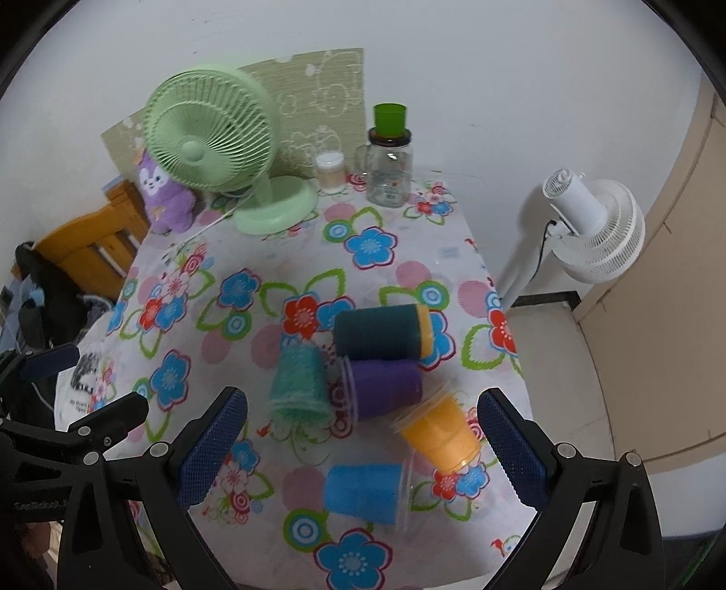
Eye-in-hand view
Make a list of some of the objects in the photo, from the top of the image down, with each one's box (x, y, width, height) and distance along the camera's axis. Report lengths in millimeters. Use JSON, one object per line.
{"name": "green desk fan", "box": [143, 66, 175, 169], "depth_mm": 252}
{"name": "green plastic cup", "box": [374, 103, 33, 35], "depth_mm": 349}
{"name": "glass mason jar", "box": [354, 128, 59, 80], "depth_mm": 413}
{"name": "purple plush toy", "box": [138, 150, 58, 83], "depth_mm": 449}
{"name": "small jar", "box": [315, 151, 31, 43], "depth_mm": 483}
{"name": "dark green cylinder", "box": [333, 304, 89, 56], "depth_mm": 303}
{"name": "teal plastic cup", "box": [270, 343, 64, 83], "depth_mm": 258}
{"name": "purple plastic cup", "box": [340, 357, 83, 65], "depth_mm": 258}
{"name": "orange plastic cup", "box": [392, 386, 89, 87], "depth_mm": 239}
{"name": "blue plastic cup", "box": [324, 462, 87, 67], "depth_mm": 209}

